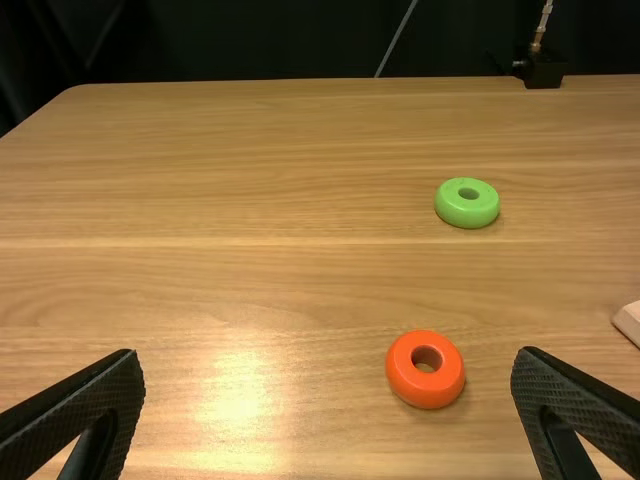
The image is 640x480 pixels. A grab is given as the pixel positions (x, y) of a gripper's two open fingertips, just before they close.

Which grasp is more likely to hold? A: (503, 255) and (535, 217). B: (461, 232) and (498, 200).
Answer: B

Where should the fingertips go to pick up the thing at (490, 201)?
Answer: [[422, 199], [510, 218]]

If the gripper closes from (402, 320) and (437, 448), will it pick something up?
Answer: Yes

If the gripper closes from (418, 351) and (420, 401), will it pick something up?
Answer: No

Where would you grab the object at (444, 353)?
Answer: [[367, 356], [480, 397]]

